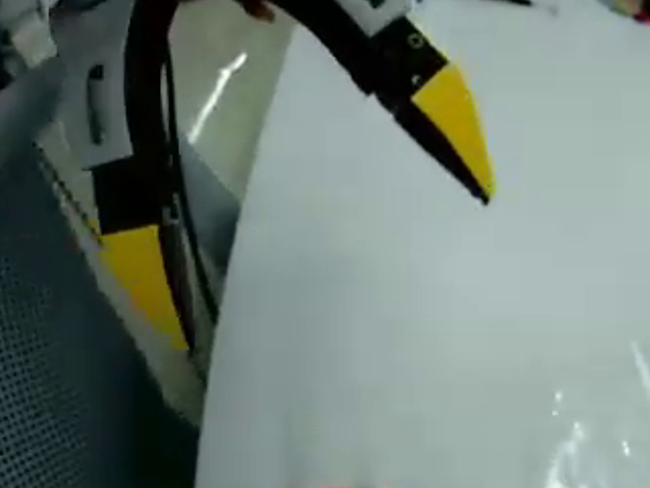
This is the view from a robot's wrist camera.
The photo places the spot at (354, 240) at a depth of 28.2 centimetres.
The spot at (437, 259) has a depth from the camera of 26.7 centimetres.
The spot at (543, 143) appears at a camera distance of 37.3 centimetres.
The depth of the spot at (575, 265) is 25.9 centimetres.
The z-distance from the camera to the spot at (553, 179) is 32.9 centimetres.
